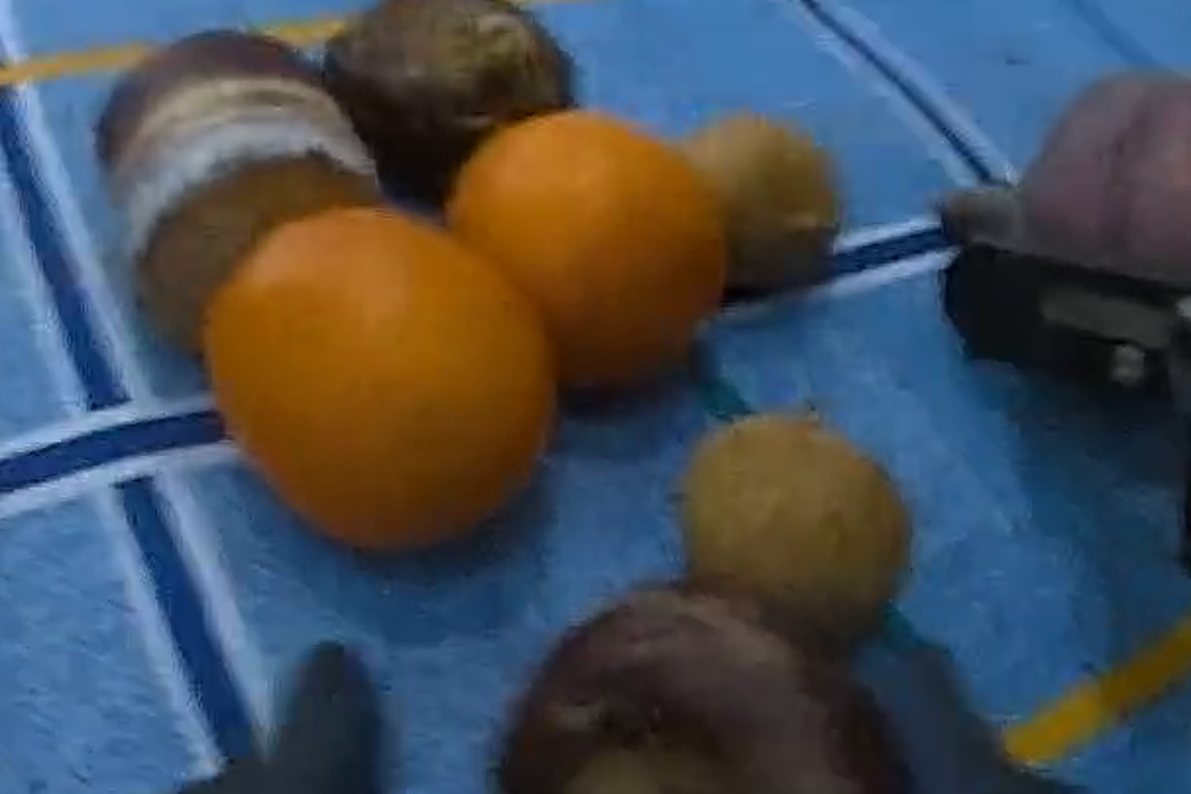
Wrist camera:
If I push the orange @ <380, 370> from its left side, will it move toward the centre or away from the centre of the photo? toward the centre
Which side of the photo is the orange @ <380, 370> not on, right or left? right
